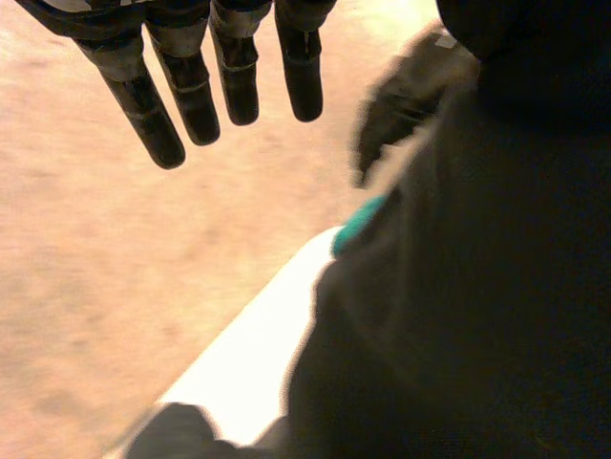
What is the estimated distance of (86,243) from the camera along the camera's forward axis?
23.51 inches

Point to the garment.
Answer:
(477, 286)

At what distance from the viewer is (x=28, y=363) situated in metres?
0.51

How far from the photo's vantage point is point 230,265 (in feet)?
2.52

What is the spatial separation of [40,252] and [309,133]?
72.5cm

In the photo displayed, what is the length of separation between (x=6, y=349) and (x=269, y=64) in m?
0.87

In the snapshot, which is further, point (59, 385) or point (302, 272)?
point (302, 272)

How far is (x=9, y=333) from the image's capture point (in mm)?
502

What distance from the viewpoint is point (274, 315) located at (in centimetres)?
62.6

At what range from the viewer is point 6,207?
0.54m

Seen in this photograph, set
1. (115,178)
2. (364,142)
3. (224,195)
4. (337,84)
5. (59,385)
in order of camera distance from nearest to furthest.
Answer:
(364,142)
(59,385)
(115,178)
(224,195)
(337,84)

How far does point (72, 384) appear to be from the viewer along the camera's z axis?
0.53 m

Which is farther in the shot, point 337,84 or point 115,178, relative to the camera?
point 337,84

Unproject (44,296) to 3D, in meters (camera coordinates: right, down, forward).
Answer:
(-0.381, 0.093, 0.540)

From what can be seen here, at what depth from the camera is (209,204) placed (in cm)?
77.5

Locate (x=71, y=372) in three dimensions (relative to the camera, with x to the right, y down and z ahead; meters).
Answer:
(-0.340, 0.202, 0.536)

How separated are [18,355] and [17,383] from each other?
3.7cm

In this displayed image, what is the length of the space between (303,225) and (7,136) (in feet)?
1.97
